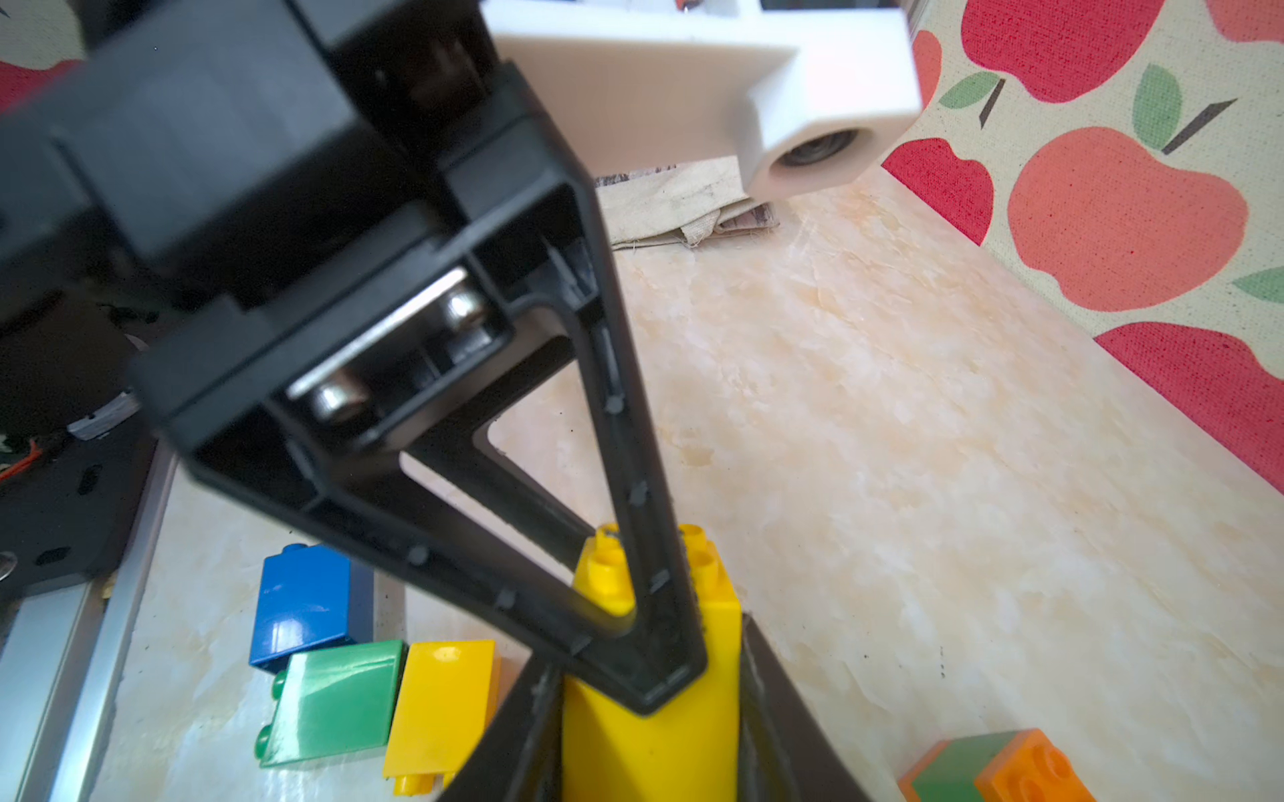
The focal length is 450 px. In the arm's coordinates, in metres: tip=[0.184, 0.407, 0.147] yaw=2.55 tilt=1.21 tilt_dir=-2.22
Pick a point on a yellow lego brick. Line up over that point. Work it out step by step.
Yellow lego brick: at (448, 697)
Where the gripper would land: (595, 735)
Error right in the image ≈ -0.057 m
Error up in the image ≈ 0.005 m
Image right, in the arm's axes = (cos(yaw), sin(yaw)) = (cos(2.55), sin(2.55)) = (-0.830, 0.558)
Image up, in the arm's axes = (-sin(yaw), cos(yaw)) = (-0.558, -0.830)
Move = error right × image right + error up × image up = -0.057 × (-0.830, 0.558) + 0.005 × (-0.558, -0.830) = (0.045, -0.036) m
New position = tip + move = (0.184, 0.407) + (0.045, -0.036) = (0.229, 0.371) m
Distance to move = √(0.045² + (-0.036)²) = 0.058 m
Lined up to begin with (within 0.02 m)? 0.058 ≥ 0.02, so no
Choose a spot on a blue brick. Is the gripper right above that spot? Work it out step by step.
Blue brick: at (314, 611)
Where the gripper would land: (595, 735)
Error right in the image ≈ -0.115 m
Error up in the image ≈ 0.030 m
Image right, in the arm's axes = (cos(yaw), sin(yaw)) = (cos(2.55), sin(2.55)) = (-0.830, 0.558)
Image up, in the arm's axes = (-sin(yaw), cos(yaw)) = (-0.558, -0.830)
Move = error right × image right + error up × image up = -0.115 × (-0.830, 0.558) + 0.030 × (-0.558, -0.830) = (0.079, -0.089) m
New position = tip + move = (0.184, 0.407) + (0.079, -0.089) = (0.263, 0.318) m
Distance to move = √(0.079² + (-0.089)²) = 0.119 m
Lined up (within 0.02 m)? 0.119 ≥ 0.02, so no
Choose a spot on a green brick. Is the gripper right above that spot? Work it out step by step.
Green brick: at (336, 686)
Where the gripper would land: (595, 735)
Error right in the image ≈ -0.097 m
Error up in the image ≈ 0.007 m
Image right, in the arm's axes = (cos(yaw), sin(yaw)) = (cos(2.55), sin(2.55)) = (-0.830, 0.558)
Image up, in the arm's axes = (-sin(yaw), cos(yaw)) = (-0.558, -0.830)
Move = error right × image right + error up × image up = -0.097 × (-0.830, 0.558) + 0.007 × (-0.558, -0.830) = (0.077, -0.060) m
New position = tip + move = (0.184, 0.407) + (0.077, -0.060) = (0.261, 0.347) m
Distance to move = √(0.077² + (-0.060)²) = 0.098 m
Lined up (within 0.02 m)? 0.098 ≥ 0.02, so no
